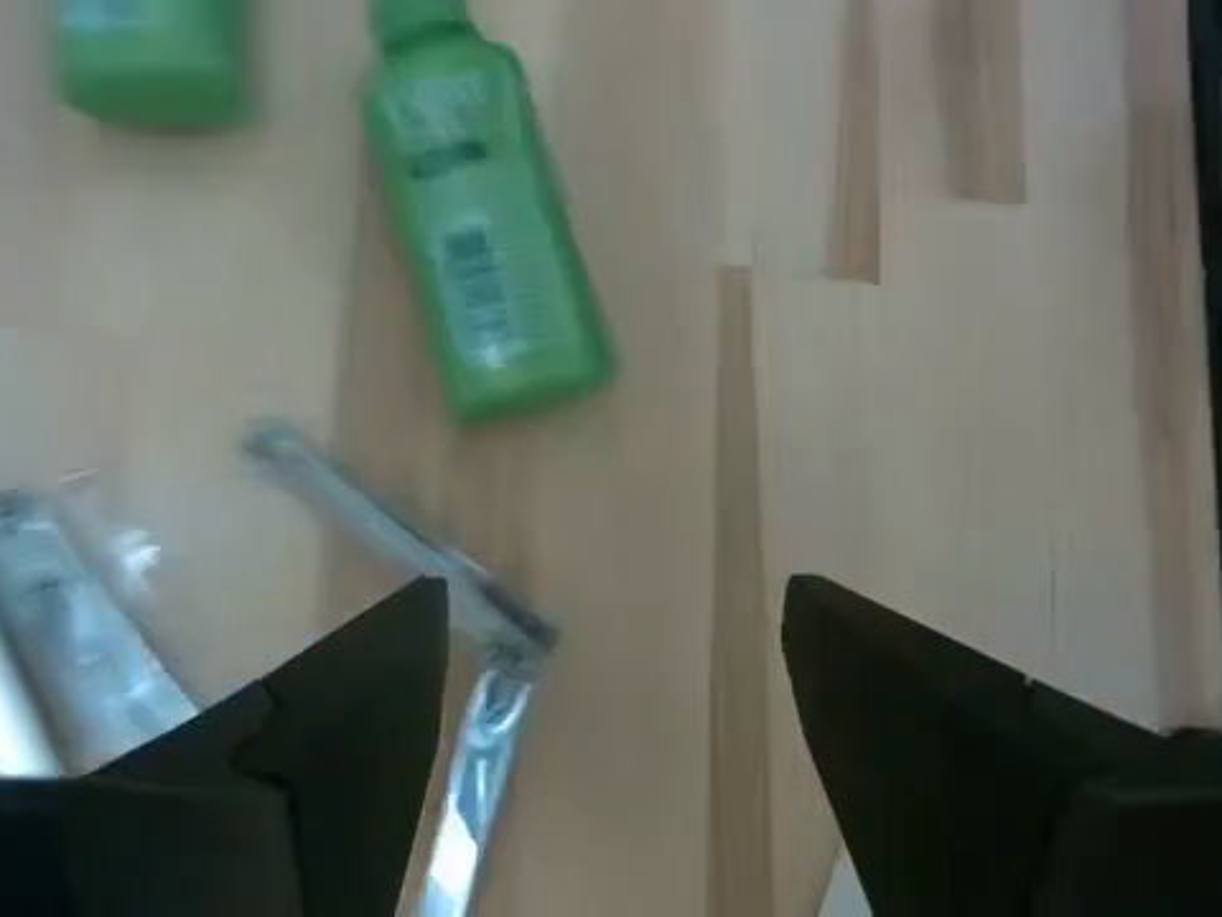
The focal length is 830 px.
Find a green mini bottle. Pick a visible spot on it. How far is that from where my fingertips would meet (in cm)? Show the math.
Where the fingertips would meet: pixel (630, 612), depth ~ 11.0 cm
Green mini bottle: pixel (472, 179), depth ~ 17.3 cm
Forward = object depth - fingertip depth = 17.3 - 11.0 = 6.3 cm
Right of the fingertips ~ -2.7 cm
Down from the fingertips ~ -7.9 cm
Total distance = sqrt(forward**2 + right**2 + down**2) = sqrt(6.3**2 + (-2.7)**2 + (-7.9)**2) = 10.5 cm
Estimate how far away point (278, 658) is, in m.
0.179
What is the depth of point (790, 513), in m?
0.202
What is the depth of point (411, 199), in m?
0.175
